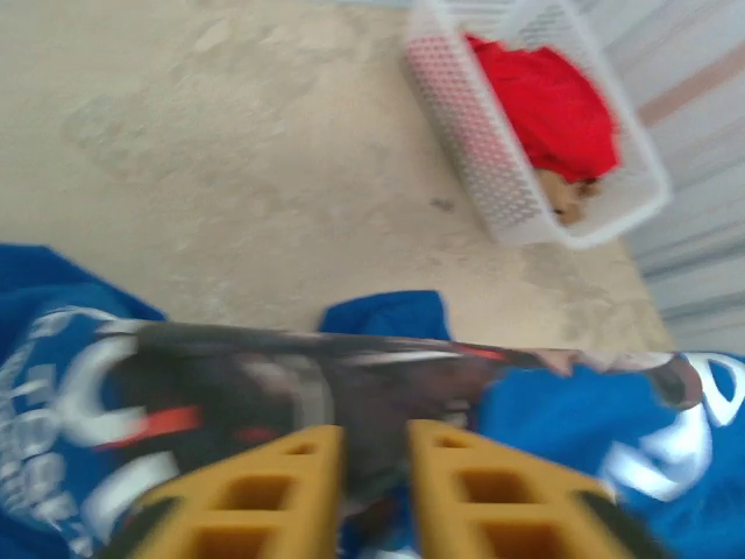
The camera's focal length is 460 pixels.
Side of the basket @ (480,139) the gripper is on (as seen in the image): left
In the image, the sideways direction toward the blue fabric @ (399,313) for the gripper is right.
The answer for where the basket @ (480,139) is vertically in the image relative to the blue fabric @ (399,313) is up.
